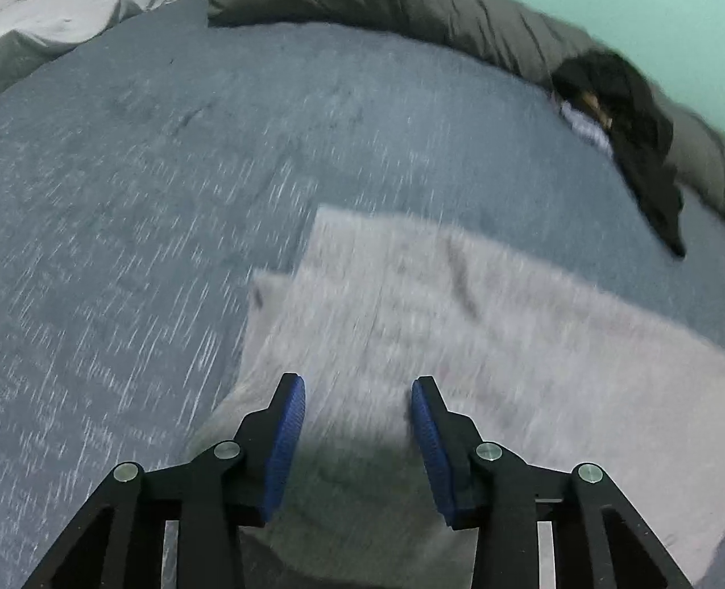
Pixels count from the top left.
Operator: Measure the surface at (241, 467) to the surface at (133, 373), straight line. [centimetres]
Robot: 10
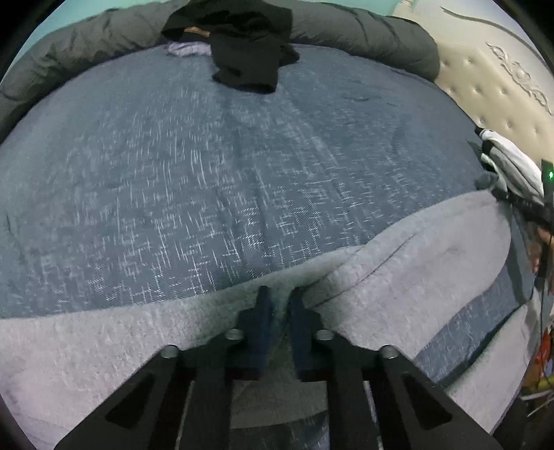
Operator: Measure the surface at (164, 208) to the surface at (333, 356), straight line. [centimetres]
Robot: 20
